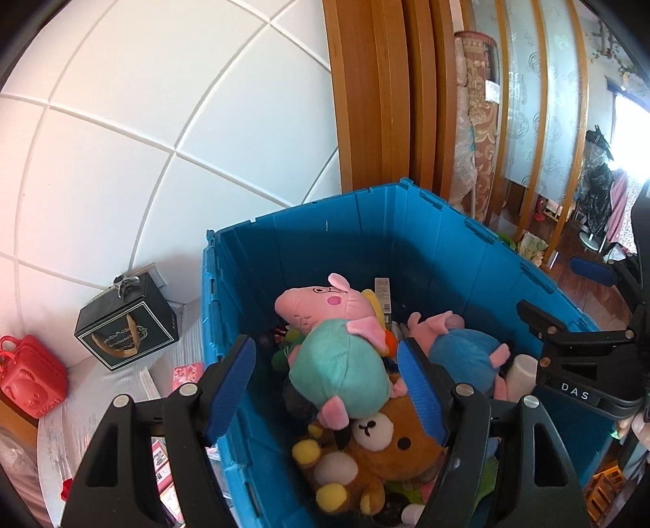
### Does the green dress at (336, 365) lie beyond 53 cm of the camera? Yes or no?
No.

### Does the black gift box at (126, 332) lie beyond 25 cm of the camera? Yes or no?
Yes.

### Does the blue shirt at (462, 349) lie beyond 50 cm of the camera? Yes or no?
No.

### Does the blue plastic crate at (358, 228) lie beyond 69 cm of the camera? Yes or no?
No.

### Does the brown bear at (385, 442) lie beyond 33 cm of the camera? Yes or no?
No.

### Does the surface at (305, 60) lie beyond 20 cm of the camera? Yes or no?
Yes.

